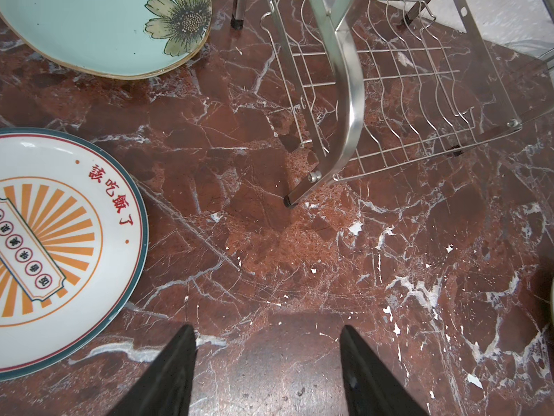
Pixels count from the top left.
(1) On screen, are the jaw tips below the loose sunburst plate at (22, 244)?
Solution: yes
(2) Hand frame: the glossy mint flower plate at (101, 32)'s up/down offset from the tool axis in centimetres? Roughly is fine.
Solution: 13 centimetres up
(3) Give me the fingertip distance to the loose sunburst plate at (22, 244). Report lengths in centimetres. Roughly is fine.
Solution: 23 centimetres
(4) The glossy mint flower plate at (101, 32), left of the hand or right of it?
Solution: left
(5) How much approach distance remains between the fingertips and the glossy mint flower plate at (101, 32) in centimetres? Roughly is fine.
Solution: 24 centimetres
